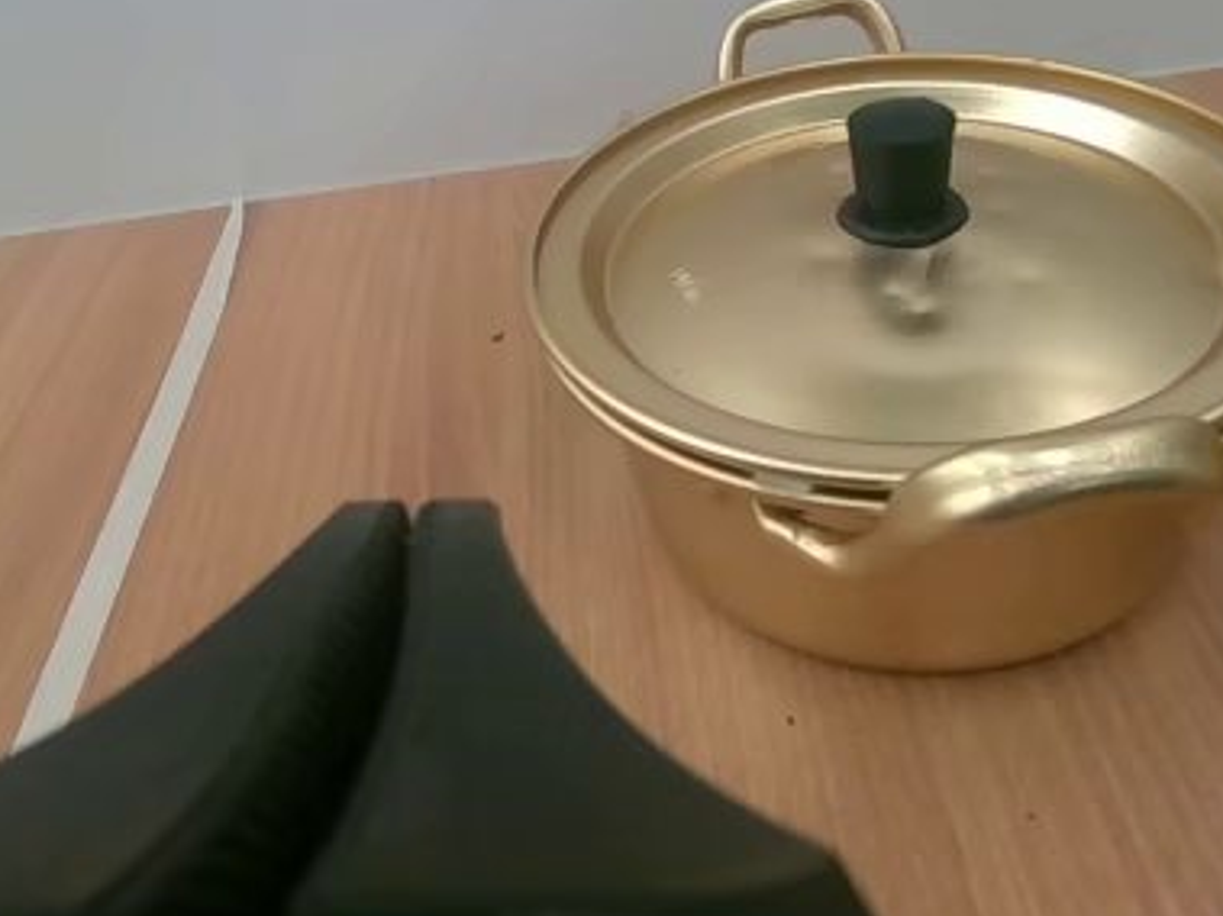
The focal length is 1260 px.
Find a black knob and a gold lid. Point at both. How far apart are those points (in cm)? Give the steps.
Black knob: pixel (901, 140), depth ≈ 26.1 cm
Gold lid: pixel (1143, 269), depth ≈ 25.8 cm
Difference across the image ≈ 5.6 cm
Depth difference = 26.1 - 25.8 = 0.3 cm
Straight-line distance = sqrt(difference across the image^2 + depth difference^2) = sqrt(5.6^2 + 0.3^2) = 5.6 cm
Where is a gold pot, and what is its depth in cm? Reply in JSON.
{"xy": [930, 333], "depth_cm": 24.9}
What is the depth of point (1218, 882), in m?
0.223
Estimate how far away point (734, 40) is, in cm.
36.0
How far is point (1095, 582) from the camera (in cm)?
24.7
